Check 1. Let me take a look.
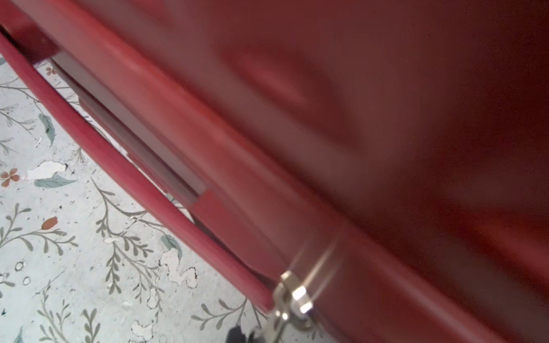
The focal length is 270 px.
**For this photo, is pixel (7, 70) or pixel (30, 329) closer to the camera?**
It looks like pixel (30, 329) is nearer.

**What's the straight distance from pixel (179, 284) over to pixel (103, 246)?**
Close to 61mm.

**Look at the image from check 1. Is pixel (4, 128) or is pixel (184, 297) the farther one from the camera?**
Pixel (4, 128) is the more distant one.

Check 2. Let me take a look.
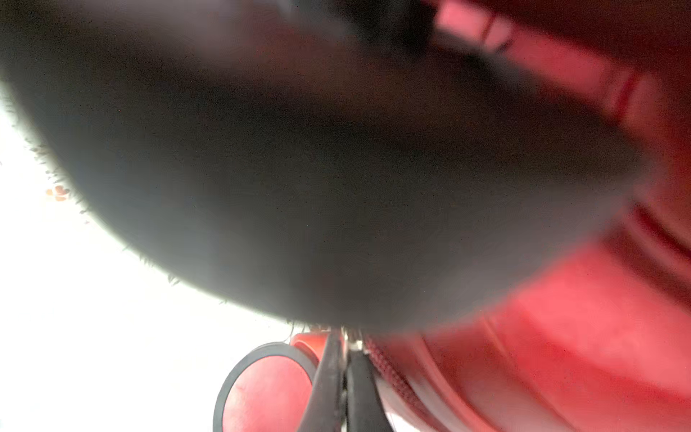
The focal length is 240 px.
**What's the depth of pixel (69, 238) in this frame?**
Close to 180mm.

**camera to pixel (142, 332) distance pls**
164mm.

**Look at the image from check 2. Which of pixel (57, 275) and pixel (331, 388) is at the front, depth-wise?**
Pixel (331, 388) is nearer.

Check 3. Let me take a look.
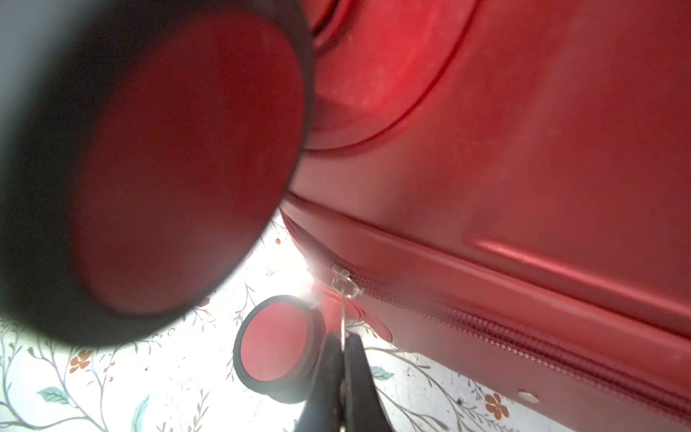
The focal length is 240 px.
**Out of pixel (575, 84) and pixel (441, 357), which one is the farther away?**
It's pixel (441, 357).

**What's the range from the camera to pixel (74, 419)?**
Approximately 179mm.

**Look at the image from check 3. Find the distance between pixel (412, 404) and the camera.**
It's 173mm away.

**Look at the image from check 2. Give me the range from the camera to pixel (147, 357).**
Approximately 158mm.

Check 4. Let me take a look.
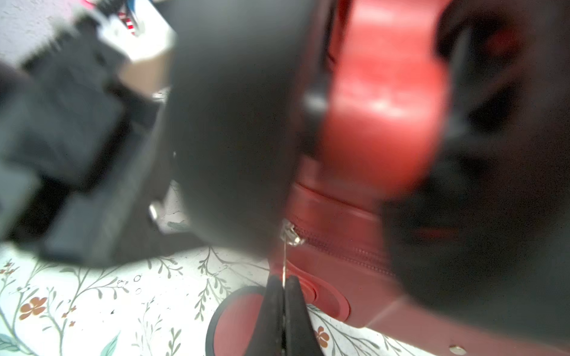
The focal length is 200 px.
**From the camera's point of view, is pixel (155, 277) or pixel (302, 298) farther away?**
My answer is pixel (155, 277).

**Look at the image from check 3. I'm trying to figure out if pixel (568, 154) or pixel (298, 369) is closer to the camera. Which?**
Should be pixel (568, 154).

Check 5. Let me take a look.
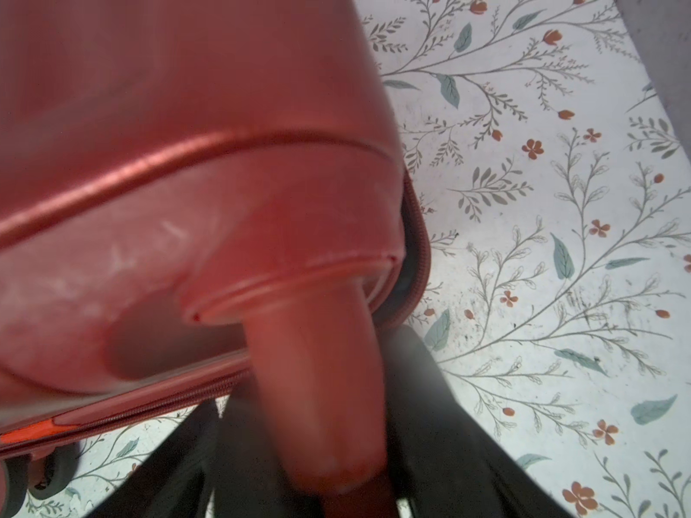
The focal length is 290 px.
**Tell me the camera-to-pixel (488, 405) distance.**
Roughly 237mm from the viewpoint.

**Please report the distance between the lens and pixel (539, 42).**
It's 281mm away.

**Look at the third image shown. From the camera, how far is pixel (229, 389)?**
Estimated at 185mm.

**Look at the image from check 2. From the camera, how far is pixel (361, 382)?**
Roughly 70mm.

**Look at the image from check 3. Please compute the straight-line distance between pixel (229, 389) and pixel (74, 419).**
Roughly 113mm in a straight line.

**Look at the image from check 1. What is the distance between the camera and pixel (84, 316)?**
Around 157mm.

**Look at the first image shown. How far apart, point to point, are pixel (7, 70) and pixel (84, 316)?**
I'd say 239mm.

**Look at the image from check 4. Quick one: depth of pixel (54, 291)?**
It's about 177mm away.

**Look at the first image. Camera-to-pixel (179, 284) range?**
That's 171mm.

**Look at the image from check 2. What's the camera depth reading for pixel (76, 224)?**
Pixel (76, 224) sits about 186mm away.

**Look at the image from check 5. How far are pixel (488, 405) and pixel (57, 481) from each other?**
Around 402mm, point to point.

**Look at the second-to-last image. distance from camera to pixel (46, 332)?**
Looks like 158mm.

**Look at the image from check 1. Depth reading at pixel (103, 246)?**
Approximately 178mm.

